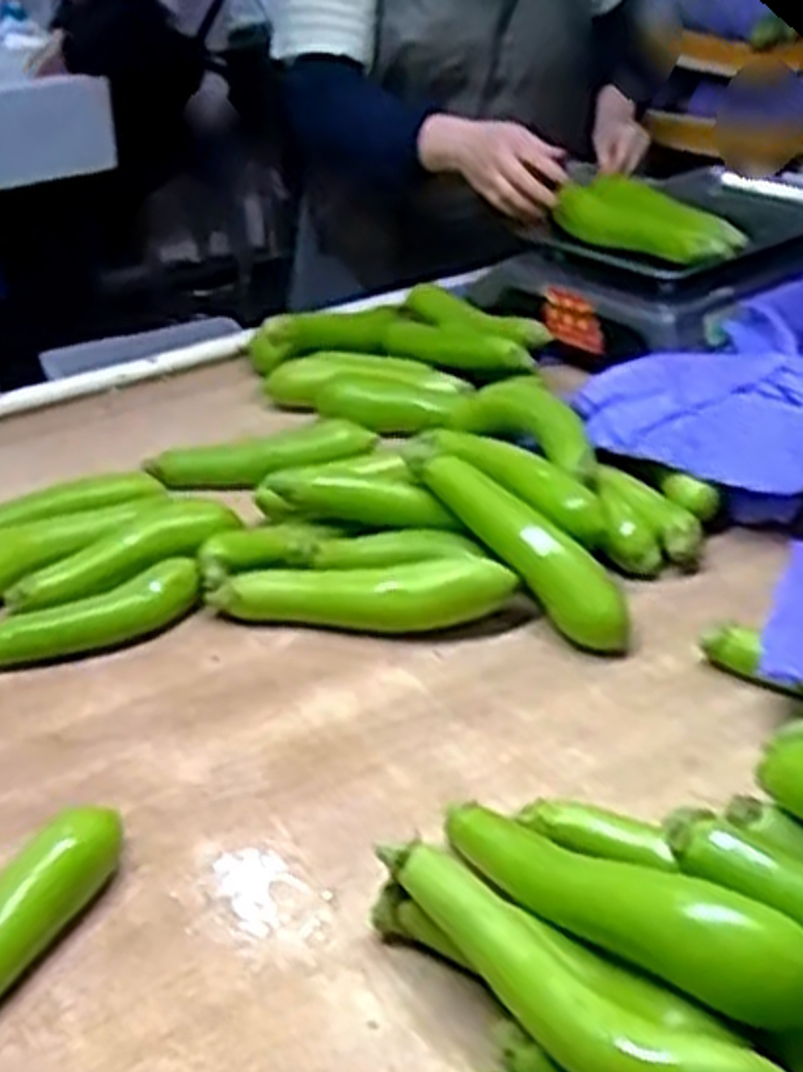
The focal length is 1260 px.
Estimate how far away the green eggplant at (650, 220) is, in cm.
128.8
